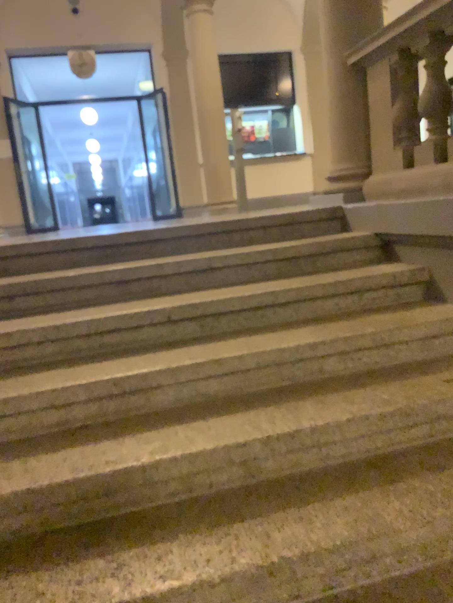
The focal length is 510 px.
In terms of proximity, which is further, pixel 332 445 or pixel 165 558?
pixel 332 445

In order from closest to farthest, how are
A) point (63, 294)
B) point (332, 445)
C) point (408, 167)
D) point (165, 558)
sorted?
point (165, 558), point (332, 445), point (63, 294), point (408, 167)

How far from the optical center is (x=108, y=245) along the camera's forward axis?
2.62m

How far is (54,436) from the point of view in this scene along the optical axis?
1.66 meters

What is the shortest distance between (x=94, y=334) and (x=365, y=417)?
108 cm

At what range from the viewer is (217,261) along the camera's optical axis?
98.5 inches

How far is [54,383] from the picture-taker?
171 centimetres

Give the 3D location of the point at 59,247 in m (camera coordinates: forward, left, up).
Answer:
(2.58, 0.85, 0.24)

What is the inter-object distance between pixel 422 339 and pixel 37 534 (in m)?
1.50

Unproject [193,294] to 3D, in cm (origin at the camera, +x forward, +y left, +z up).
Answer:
(223, 14, 0)

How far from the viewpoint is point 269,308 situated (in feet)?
7.17

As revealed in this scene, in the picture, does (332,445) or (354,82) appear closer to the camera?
(332,445)

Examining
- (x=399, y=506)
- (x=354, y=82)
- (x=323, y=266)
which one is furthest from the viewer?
(x=354, y=82)

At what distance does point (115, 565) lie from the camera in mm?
1224

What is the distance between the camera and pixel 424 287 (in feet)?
7.54

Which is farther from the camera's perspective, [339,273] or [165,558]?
[339,273]

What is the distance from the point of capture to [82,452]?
4.91ft

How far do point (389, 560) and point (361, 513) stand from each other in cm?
13

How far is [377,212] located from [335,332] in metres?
0.79

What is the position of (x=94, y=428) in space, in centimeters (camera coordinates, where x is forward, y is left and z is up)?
(167, 43, -44)

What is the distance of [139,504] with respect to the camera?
4.80 ft

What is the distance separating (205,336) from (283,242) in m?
0.81

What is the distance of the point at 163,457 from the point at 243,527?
0.30 metres
